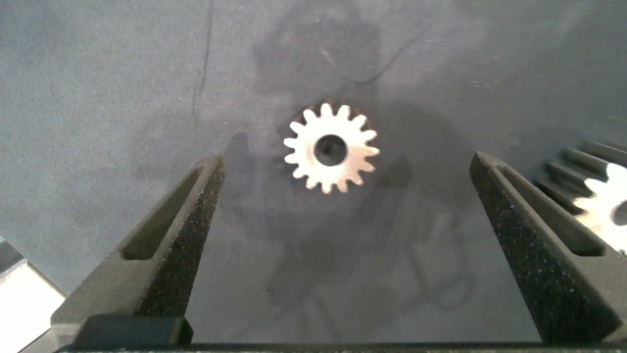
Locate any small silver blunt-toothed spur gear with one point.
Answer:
(331, 148)
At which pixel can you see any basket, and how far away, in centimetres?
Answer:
not in view
